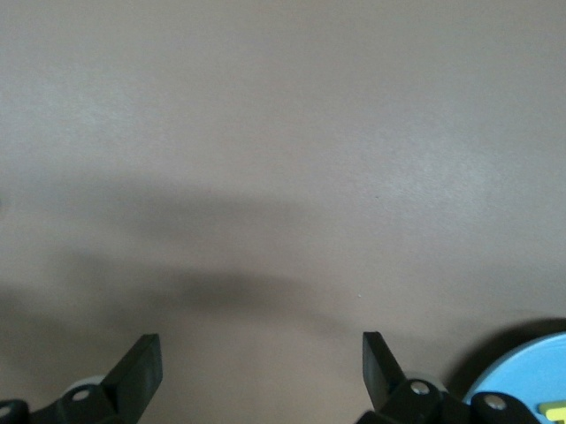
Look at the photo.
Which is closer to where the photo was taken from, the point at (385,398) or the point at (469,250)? The point at (385,398).
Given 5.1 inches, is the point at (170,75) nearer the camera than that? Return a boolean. False
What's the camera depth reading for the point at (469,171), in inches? Roughly 10.0 inches.
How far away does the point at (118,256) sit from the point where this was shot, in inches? Roughly 10.7 inches.
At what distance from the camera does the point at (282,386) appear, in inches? Roughly 10.7 inches.
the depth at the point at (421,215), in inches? Roughly 10.1 inches.
